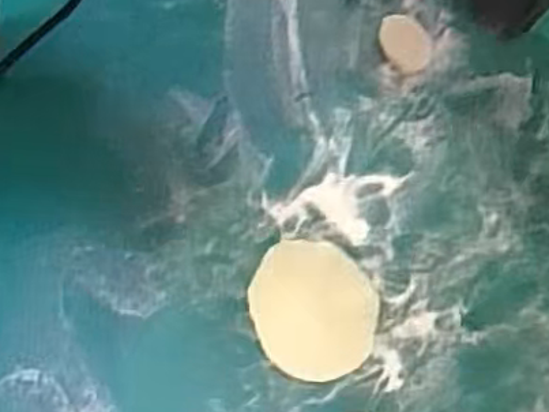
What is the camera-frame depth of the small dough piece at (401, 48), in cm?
47.3
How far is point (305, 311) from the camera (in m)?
0.409
